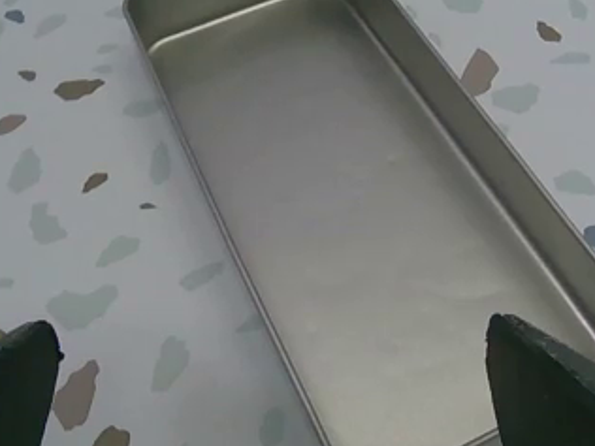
Operator: Give the depth of pixel [119, 305] relative to the camera. Reply in plain English.
Robot: The image puts pixel [119, 305] at a depth of 9.1 in.
Operator: Say the depth of pixel [147, 241]. Reply in plain English.
Robot: Looking through the camera, pixel [147, 241] is about 9.6 in away.
Operator: what is distance of pixel [315, 106] to the camera
Reply in plain English.
Robot: Seen from the camera, pixel [315, 106] lies at a depth of 10.6 in.
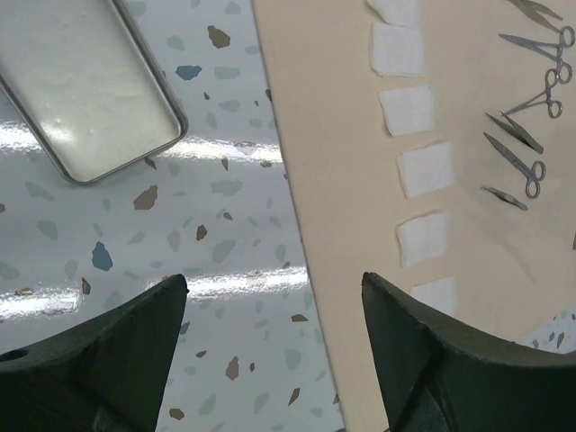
Operator: Give the depth of pixel [356, 275] relative to the camera. Reply in plain English.
Robot: The image puts pixel [356, 275] at a depth of 13.9 in.
Operator: Say the depth of pixel [51, 302]. Reply in plain English.
Robot: Looking through the camera, pixel [51, 302] is about 9.5 in away.
Operator: what is distance of pixel [322, 320] to the camera
Reply in plain English.
Robot: Seen from the camera, pixel [322, 320] lies at a depth of 13.4 in.
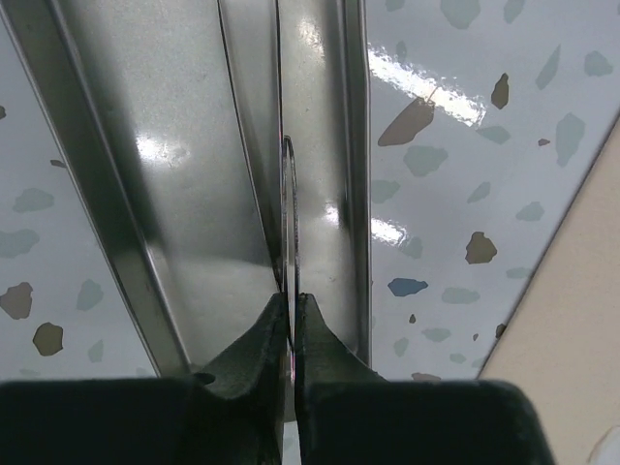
Operator: Give the depth of pixel [168, 350] relative to the camera. Reply in plain English.
Robot: The image puts pixel [168, 350] at a depth of 6.9 in.
Operator: Say the depth of pixel [15, 351]. Reply in plain English.
Robot: Looking through the camera, pixel [15, 351] is about 6.7 in away.
Operator: what is distance of pixel [442, 26] to the camera
Reply in plain English.
Robot: Seen from the camera, pixel [442, 26] lies at a depth of 5.0 in.
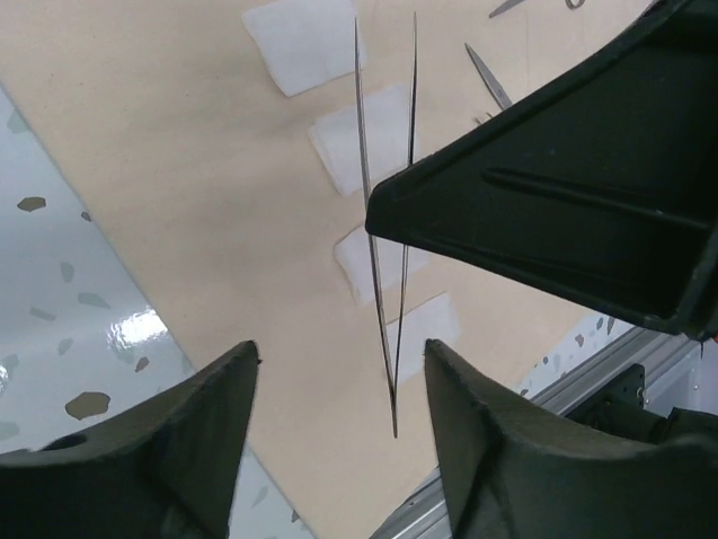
Operator: Give the depth of pixel [134, 305] relative to the camera. Reply in plain English.
Robot: The image puts pixel [134, 305] at a depth of 8.9 in.
Operator: Say the depth of pixel [286, 308]. Reply in plain English.
Robot: Looking through the camera, pixel [286, 308] is about 10.7 in away.
Operator: what is distance of pixel [171, 284] to the camera
Reply in plain English.
Robot: Seen from the camera, pixel [171, 284] lies at a depth of 9.2 in.
